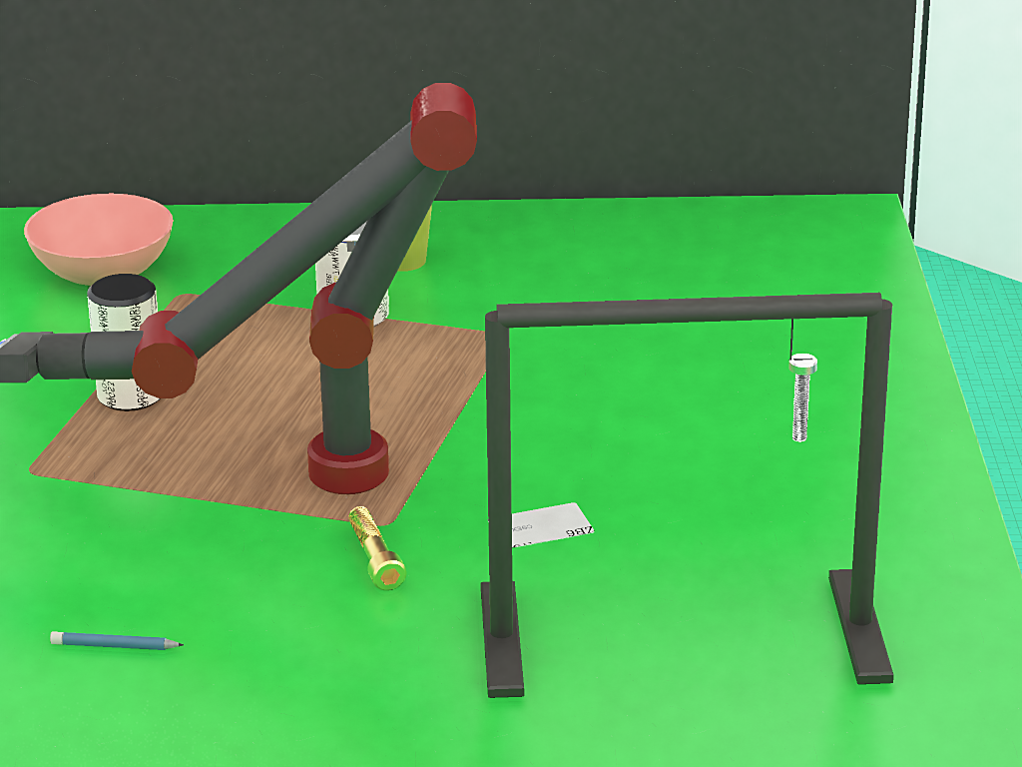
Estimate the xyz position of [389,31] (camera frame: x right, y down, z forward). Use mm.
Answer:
(-134, -389, 3007)

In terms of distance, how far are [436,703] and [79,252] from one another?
3.031 ft

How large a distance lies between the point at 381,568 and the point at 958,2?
2.640 meters

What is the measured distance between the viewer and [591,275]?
9.575 ft

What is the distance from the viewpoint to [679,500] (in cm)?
251.5

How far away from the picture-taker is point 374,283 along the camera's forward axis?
2.437 m

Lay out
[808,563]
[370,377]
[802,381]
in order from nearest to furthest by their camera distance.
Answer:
[802,381], [808,563], [370,377]

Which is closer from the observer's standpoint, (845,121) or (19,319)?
(19,319)

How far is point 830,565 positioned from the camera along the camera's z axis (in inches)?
95.14

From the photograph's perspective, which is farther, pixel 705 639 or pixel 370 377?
pixel 370 377

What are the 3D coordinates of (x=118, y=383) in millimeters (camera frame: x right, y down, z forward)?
(-383, 0, 2651)

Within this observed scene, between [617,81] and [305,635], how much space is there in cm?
94.7

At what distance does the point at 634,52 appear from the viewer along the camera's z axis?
3.023 m

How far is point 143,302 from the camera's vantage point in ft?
8.590

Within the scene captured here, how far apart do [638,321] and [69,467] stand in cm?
67.8

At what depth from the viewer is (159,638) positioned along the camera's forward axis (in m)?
2.309

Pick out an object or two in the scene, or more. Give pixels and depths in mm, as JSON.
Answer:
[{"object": "bolt", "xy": [802, 373], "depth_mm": 2188}, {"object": "card", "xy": [548, 524], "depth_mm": 2479}]

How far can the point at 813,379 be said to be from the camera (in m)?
2.714
